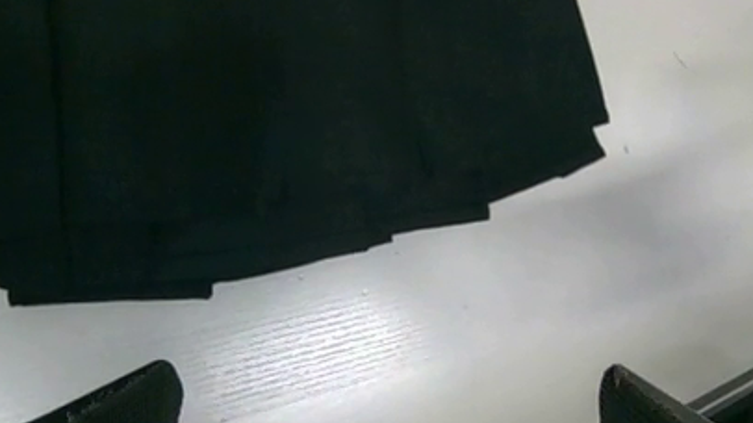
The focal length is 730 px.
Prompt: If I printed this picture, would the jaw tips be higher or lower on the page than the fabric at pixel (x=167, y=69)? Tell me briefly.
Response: The jaw tips are lower in the picture.

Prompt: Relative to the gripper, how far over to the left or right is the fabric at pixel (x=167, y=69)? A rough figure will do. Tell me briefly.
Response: Probably 7cm to the left.

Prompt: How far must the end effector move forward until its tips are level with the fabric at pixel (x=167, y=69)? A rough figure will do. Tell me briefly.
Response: 11cm along the approach axis.

